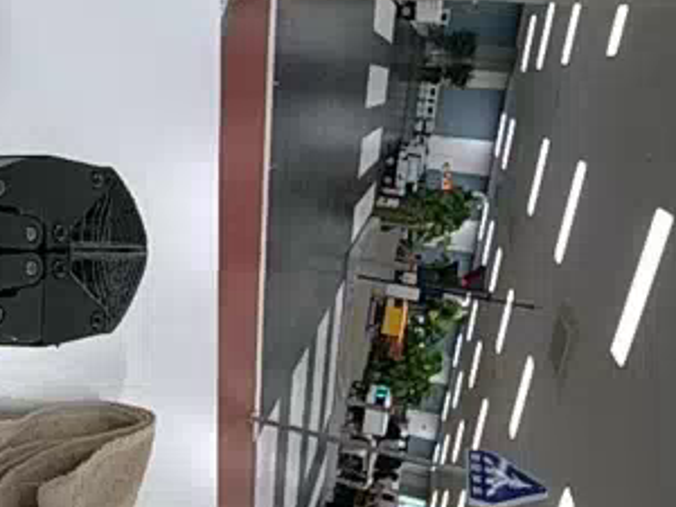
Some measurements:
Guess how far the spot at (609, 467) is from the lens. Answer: Approx. 13.0 feet
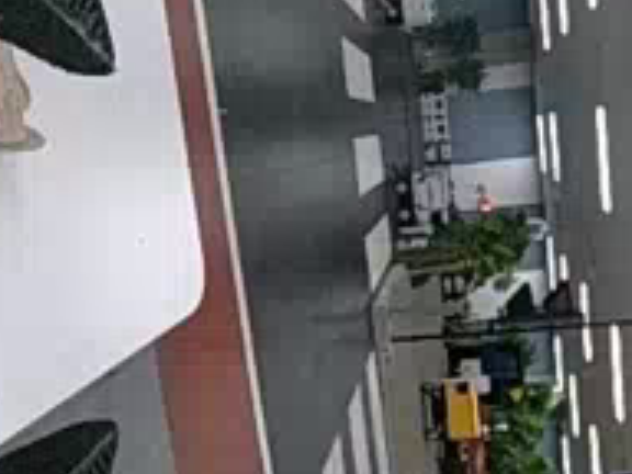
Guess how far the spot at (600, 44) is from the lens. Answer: Approx. 26.1 feet
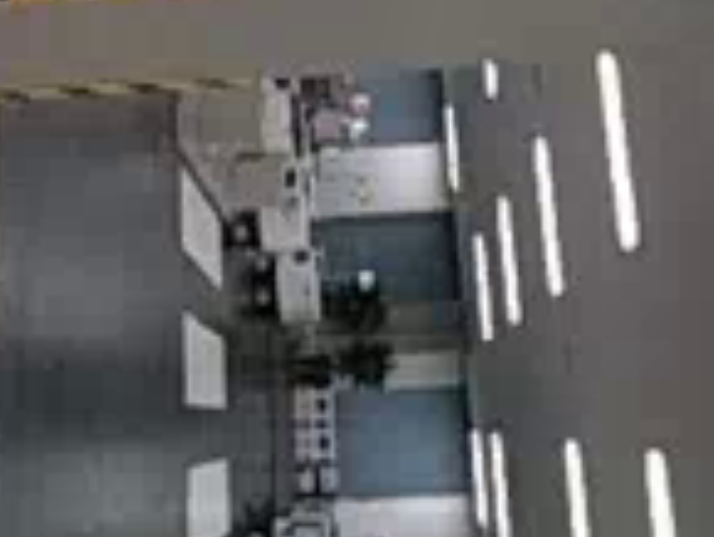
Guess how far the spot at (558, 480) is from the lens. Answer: Approx. 29.8 feet
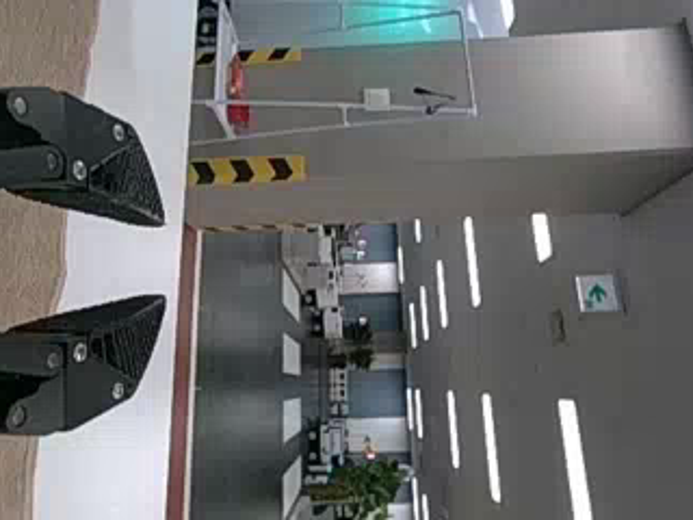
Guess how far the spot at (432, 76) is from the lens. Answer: Approx. 7.6 feet
